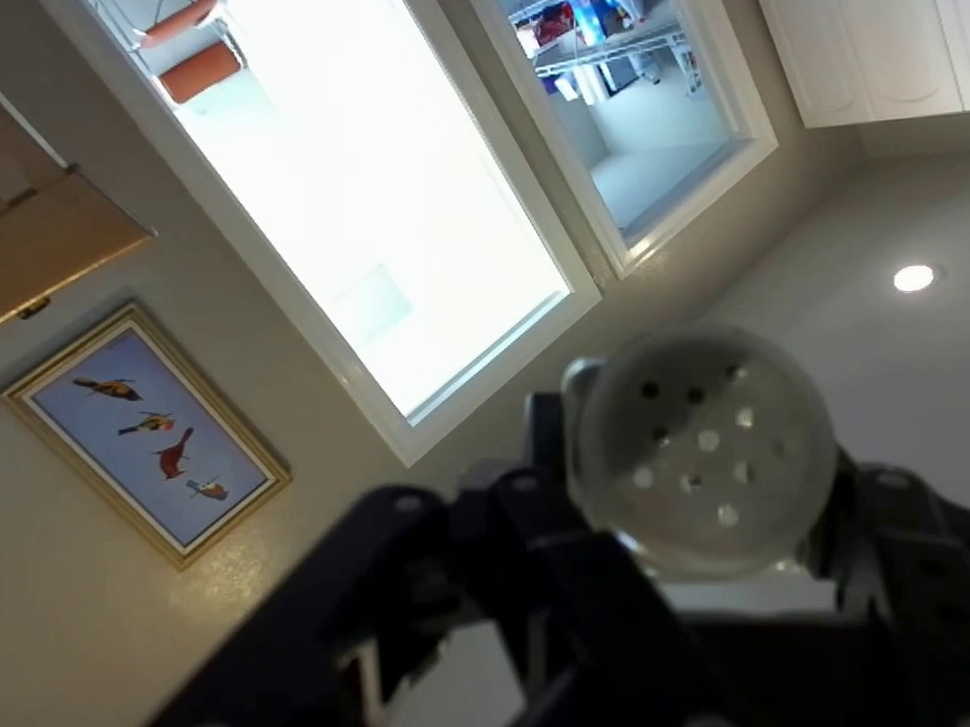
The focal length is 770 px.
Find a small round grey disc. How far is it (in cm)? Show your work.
Position in the image: (704, 462)
Edges: (573, 451), (836, 451)
Size in the image = 836 − 573 = 263 px
True size ≈ 4.6 cm
Distance = focal length × true size / size in the image = 770 × 4.6 / 263 = 13.5 cm
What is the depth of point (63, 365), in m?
1.907
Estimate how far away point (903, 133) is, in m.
3.285
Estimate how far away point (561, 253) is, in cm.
268.9
